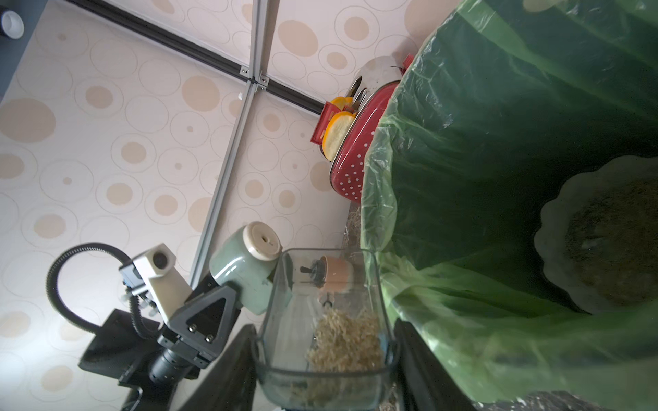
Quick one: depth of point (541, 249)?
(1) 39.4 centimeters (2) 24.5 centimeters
(2)
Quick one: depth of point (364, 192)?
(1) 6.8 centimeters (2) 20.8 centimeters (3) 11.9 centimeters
(2)
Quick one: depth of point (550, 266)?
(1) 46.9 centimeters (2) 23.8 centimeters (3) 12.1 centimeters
(2)
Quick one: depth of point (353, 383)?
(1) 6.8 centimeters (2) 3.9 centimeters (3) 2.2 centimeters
(1)
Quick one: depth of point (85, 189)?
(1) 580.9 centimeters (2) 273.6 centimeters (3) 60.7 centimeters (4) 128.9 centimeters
(3)
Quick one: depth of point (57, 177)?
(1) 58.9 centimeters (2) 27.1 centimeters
(1)
